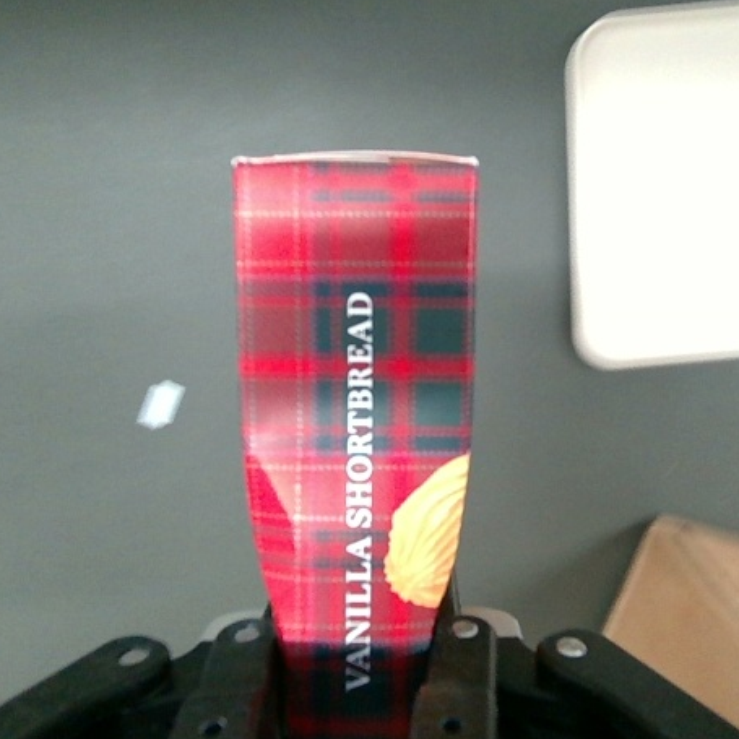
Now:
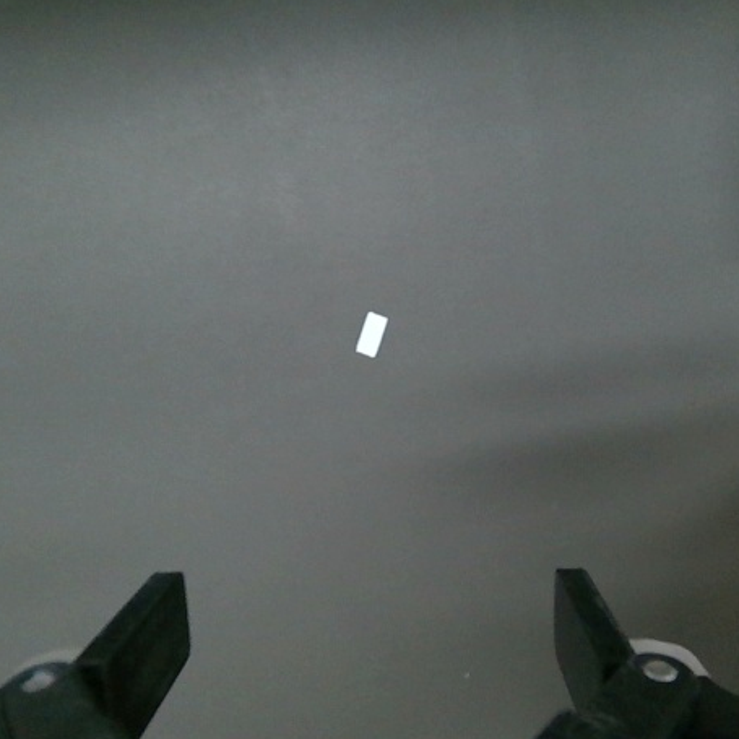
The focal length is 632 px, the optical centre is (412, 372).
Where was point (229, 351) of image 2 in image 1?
[15, 407]
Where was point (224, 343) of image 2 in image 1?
[10, 398]
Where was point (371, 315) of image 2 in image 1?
[166, 383]
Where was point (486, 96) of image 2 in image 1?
hidden
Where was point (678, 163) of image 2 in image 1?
[484, 268]
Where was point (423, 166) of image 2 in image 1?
[223, 242]
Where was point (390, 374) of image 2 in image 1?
[184, 445]
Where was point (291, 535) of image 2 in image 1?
[79, 591]
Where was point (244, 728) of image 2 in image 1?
out of view
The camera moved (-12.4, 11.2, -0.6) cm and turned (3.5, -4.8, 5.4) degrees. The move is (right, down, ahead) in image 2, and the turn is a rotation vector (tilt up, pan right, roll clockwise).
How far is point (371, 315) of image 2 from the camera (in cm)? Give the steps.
Same point in image 1: (166, 383)
Lens distortion: small
Without the rotation = (166, 383) rotated by (-3.5, 4.8, -5.4) degrees = (228, 441)
Shift in x = 228 − 371 = -143 px
Pixels from centre = 228 − 412 = -184 px
Depth = (focal length × move right − pixels from centre × move ahead) / shift = (632 × (-12.4) − (-184) × (-0.6)) / (-143) = (-7836.8 − 110.4) / (-143) = -7947.2 / (-143) = 55.6 cm
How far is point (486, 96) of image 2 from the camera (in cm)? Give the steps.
Same point in image 1: hidden, so can't triangulate
Estimated depth ≈ 51.0 cm
